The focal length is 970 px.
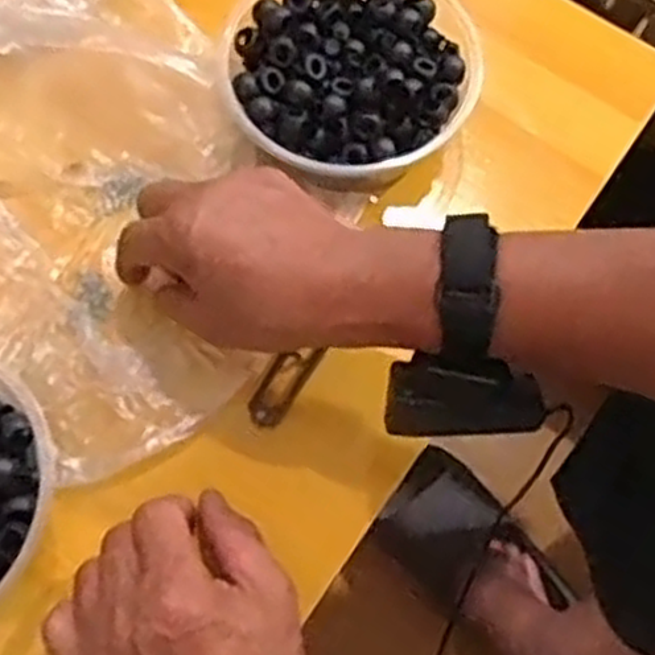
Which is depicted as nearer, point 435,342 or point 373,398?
point 435,342

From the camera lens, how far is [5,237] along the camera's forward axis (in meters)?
0.54

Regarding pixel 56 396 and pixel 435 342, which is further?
pixel 56 396

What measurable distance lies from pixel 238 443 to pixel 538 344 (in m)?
0.17

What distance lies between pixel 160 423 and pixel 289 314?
10.8 centimetres

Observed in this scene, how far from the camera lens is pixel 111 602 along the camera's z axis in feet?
1.41

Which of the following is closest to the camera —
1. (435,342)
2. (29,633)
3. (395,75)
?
(435,342)

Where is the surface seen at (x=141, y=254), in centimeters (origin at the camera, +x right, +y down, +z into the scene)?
(-9.2, -3.7, 48.3)

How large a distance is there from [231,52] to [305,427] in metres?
0.21

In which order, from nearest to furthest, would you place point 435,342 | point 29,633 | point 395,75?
point 435,342 → point 29,633 → point 395,75

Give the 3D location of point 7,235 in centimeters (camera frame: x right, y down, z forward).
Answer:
(-17.6, -5.2, 53.9)

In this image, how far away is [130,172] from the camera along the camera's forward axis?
0.55 m

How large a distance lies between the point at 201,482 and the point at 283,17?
0.26m

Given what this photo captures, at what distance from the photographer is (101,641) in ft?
1.40

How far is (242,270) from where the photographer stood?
0.44 metres

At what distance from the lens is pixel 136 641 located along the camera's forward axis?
16.34 inches

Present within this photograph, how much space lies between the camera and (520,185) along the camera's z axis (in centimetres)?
56.7

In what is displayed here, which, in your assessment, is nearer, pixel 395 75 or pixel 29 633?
pixel 29 633

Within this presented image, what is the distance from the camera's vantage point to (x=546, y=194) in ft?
1.86

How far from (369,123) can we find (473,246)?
4.89 inches

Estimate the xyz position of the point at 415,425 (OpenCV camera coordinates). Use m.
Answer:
(0.041, 0.045, 0.457)

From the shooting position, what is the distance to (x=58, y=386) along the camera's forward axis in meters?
0.51

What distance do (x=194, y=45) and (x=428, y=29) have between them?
14.0 centimetres
